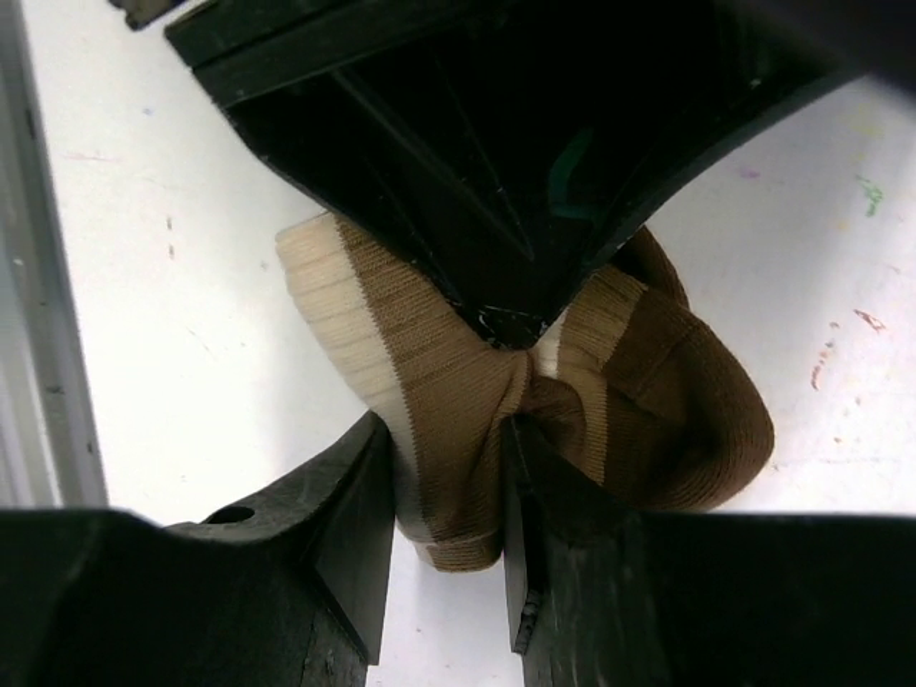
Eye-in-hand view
Q: which way to nudge the arm for the brown sock @ (601, 387), left or right
A: Right
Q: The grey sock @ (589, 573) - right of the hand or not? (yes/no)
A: No grey sock visible
